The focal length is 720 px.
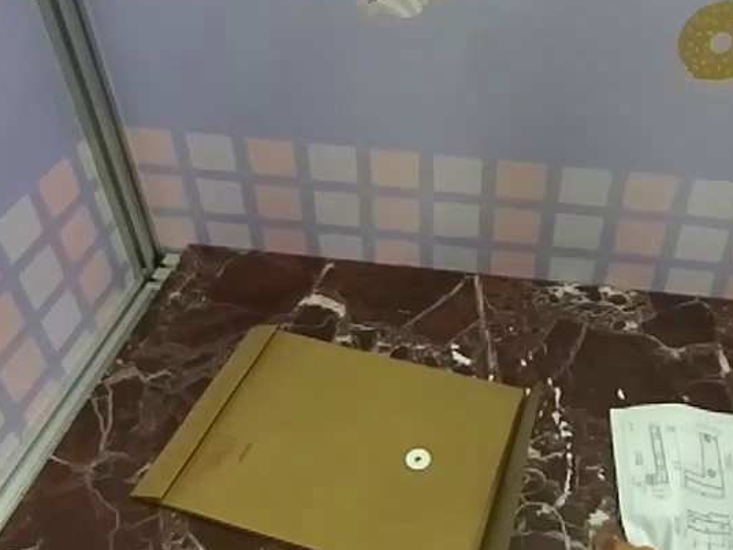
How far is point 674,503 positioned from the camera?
671 millimetres

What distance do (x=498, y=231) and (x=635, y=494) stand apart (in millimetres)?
366

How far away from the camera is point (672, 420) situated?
0.743 metres

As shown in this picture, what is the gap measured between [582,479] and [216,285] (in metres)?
0.527

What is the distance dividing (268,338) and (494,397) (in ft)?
0.928

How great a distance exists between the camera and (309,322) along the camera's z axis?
2.999ft

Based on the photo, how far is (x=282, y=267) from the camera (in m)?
0.994

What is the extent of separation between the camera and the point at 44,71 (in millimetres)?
822

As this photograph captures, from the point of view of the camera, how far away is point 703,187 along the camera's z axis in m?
0.802

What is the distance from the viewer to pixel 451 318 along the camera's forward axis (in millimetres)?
899

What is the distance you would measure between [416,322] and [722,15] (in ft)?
1.612

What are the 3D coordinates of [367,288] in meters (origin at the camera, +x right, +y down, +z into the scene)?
(0.003, 0.018, 0.950)

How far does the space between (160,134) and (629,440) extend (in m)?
0.668

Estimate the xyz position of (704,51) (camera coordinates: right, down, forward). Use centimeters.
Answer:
(35.0, -23.3, 69.7)

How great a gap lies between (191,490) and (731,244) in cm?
67.7

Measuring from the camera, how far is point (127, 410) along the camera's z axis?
0.833m

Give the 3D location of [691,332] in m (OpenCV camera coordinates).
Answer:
(0.405, 0.072, 0.851)

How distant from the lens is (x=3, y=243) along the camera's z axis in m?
0.809
